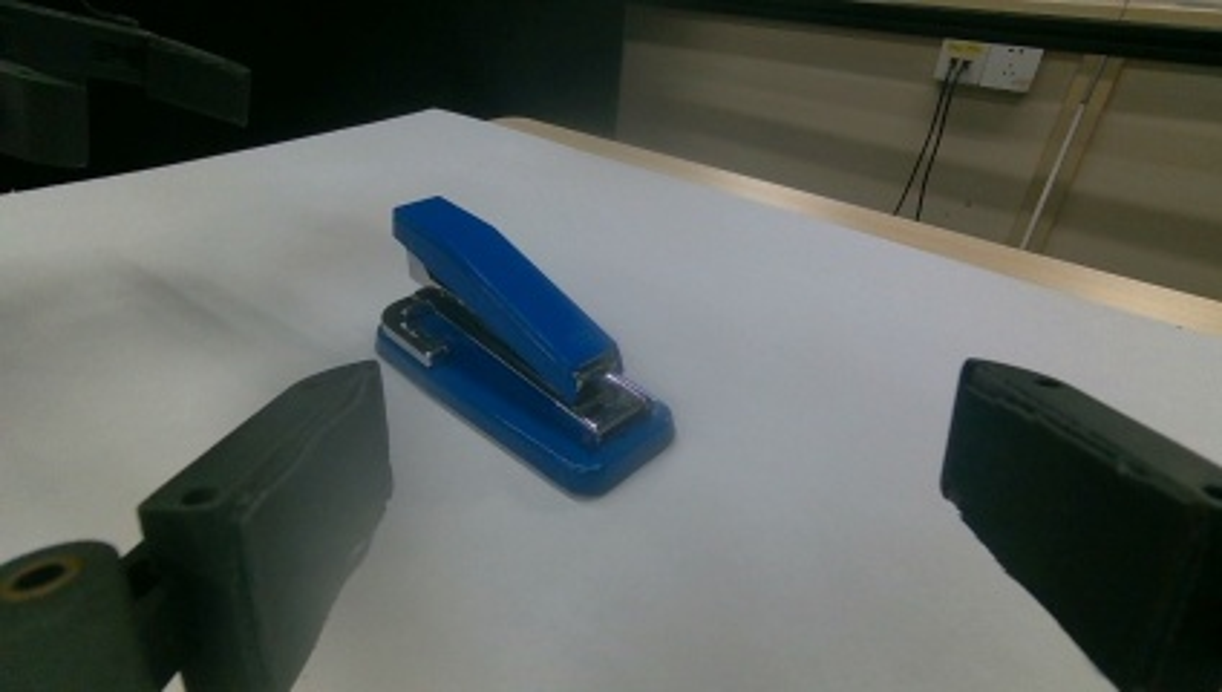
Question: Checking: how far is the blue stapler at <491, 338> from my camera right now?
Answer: Depth: 9.2in.

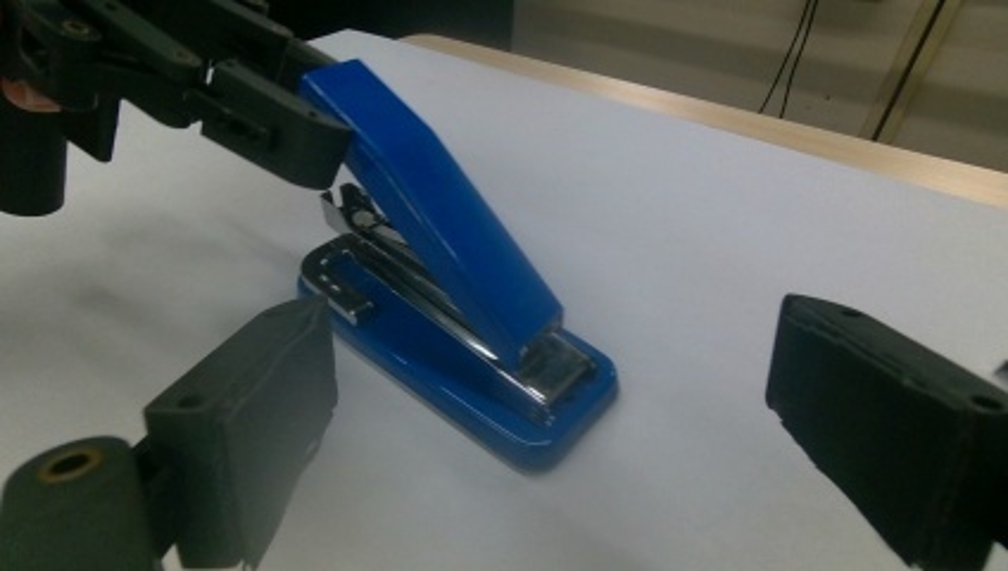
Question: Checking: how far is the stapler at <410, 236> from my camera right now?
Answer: Depth: 6.3in.

